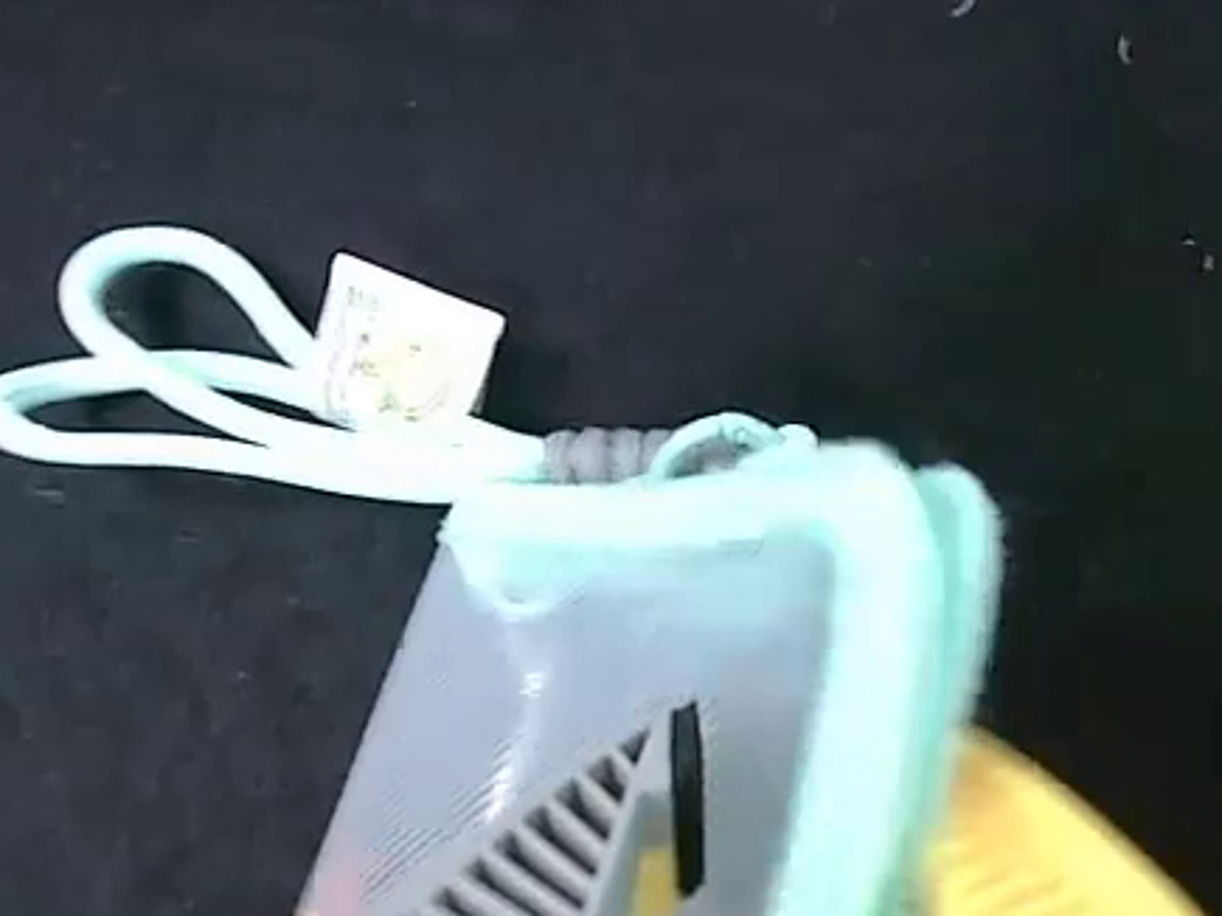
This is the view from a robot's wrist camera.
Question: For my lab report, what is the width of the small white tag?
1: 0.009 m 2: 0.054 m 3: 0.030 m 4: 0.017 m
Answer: 3

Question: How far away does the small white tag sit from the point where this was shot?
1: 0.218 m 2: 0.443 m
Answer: 1

